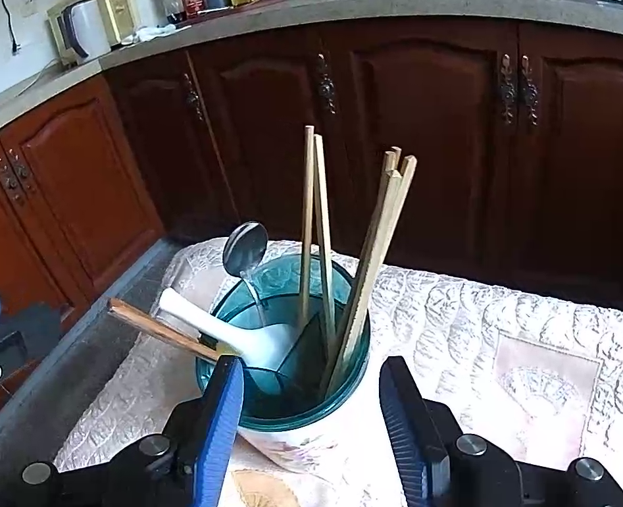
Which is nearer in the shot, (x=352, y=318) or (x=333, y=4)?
(x=352, y=318)

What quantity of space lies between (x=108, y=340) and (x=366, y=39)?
1.183m

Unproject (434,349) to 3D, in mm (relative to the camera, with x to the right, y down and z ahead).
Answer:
(112, 86, 350)

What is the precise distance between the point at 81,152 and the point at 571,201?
137.1 cm

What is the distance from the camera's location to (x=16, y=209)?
94.5cm

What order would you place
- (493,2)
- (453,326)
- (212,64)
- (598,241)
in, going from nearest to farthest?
(453,326)
(493,2)
(598,241)
(212,64)

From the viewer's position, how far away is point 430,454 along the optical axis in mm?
77

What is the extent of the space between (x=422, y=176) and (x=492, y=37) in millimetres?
372

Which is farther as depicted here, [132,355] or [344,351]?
[132,355]

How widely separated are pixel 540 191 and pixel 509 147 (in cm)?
12.7

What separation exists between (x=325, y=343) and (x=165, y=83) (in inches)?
40.95

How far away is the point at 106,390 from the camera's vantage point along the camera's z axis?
1.295ft

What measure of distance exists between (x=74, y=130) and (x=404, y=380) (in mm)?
1301

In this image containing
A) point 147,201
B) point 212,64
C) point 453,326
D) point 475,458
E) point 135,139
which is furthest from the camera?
point 147,201

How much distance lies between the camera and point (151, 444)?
0.079 meters

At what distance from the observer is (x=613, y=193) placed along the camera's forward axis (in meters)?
0.704

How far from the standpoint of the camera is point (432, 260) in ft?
3.489

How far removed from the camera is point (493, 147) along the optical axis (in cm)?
79.4

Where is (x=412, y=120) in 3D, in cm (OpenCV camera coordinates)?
(22.3, -29.2, 84.4)

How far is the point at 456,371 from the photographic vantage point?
0.337 meters

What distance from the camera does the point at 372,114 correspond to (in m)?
0.875

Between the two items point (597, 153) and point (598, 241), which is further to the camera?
point (598, 241)

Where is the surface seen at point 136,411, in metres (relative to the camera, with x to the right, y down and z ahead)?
(-0.179, 0.161, 0.367)
